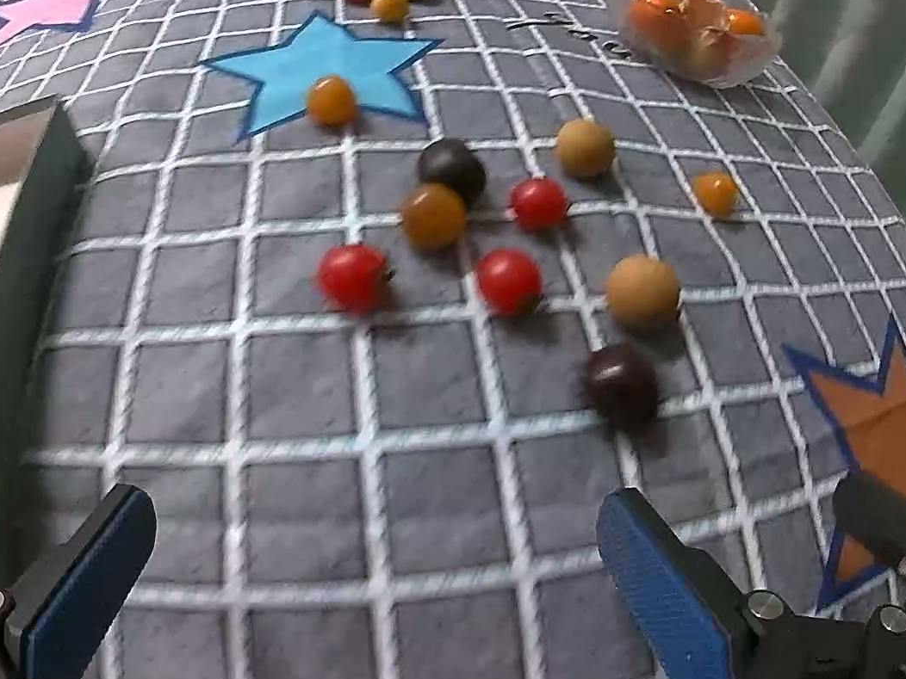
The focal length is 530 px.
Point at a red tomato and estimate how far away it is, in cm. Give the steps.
Pixel: (508, 274)
Endpoints: (502, 249), (518, 314)
Size in pixels = sqrt((518 - 502)^2 + (314 - 249)^2) = 67 px
True size: about 2.2 cm
Depth = focal length * true size / size in pixels = 530 * 2.2 / 67 = 17.4 cm
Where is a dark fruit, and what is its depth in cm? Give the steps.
Pixel: (446, 162)
Endpoints: (422, 150), (485, 185)
Size in pixels = sqrt((485 - 422)^2 + (185 - 150)^2) = 72 px
True size: about 2.7 cm
Depth = focal length * true size / size in pixels = 530 * 2.7 / 72 = 19.9 cm
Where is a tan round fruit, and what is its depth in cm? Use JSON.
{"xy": [642, 290], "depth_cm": 15.7}
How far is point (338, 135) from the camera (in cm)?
22.2
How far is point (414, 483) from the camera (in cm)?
14.5
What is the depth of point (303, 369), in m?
0.164
